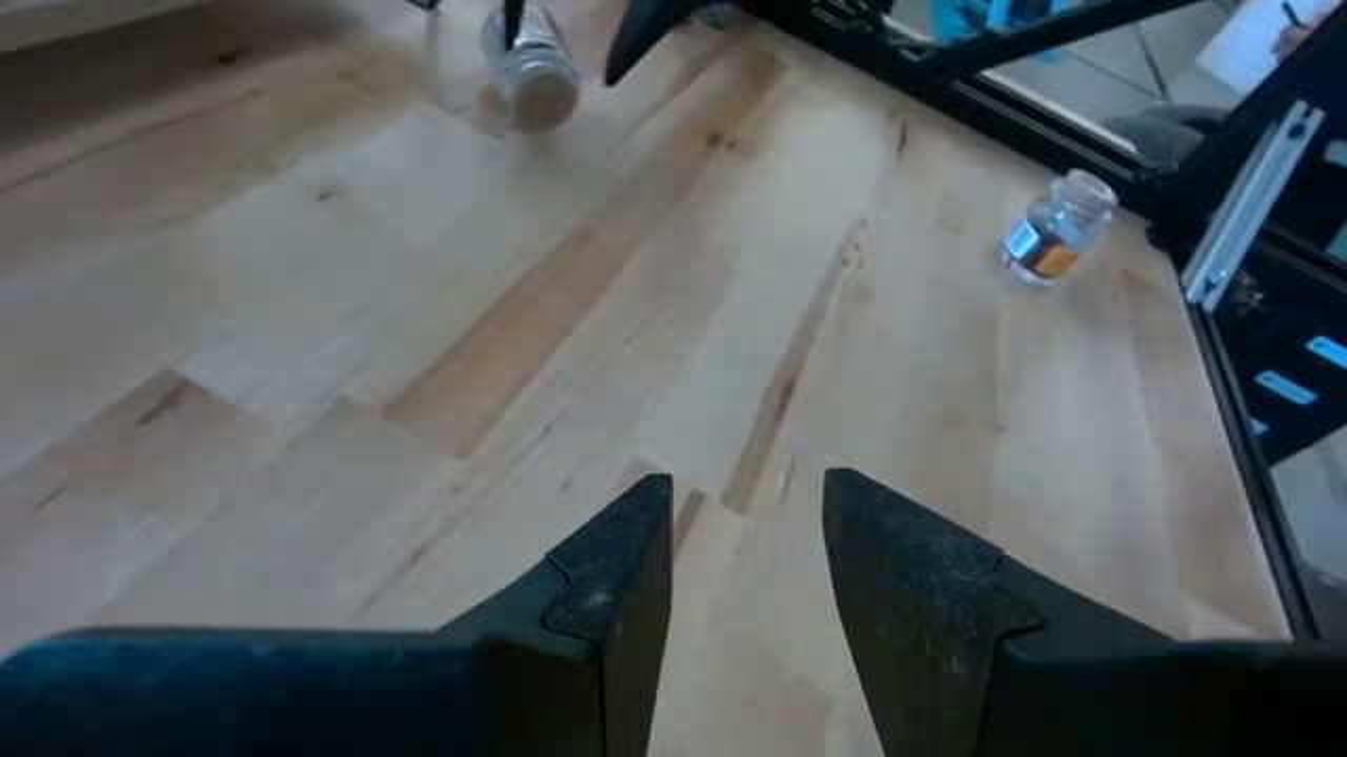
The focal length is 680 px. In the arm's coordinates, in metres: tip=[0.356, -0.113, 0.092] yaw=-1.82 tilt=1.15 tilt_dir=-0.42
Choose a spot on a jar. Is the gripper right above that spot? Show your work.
Jar: at (1059, 228)
Spot straight below the gripper: (587, 705)
Error right in the image ~ 0.237 m
Error up in the image ~ 0.270 m
Image right, in the arm's axes = (cos(yaw), sin(yaw)) = (cos(-1.82), sin(-1.82)) = (-0.247, -0.969)
Image up, in the arm's axes = (-sin(yaw), cos(yaw)) = (0.969, -0.247)
Move = error right * image right + error up * image up = 0.237 * (-0.247, -0.969) + 0.270 * (0.969, -0.247) = (0.203, -0.296) m
Goal = tip + move = (0.356, -0.113) + (0.203, -0.296) = (0.559, -0.409) m
Length of the move = sqrt(0.203**2 + (-0.296)**2) = 0.359 m
Lined up (within 0.02 m)? 0.359 >= 0.02, so no
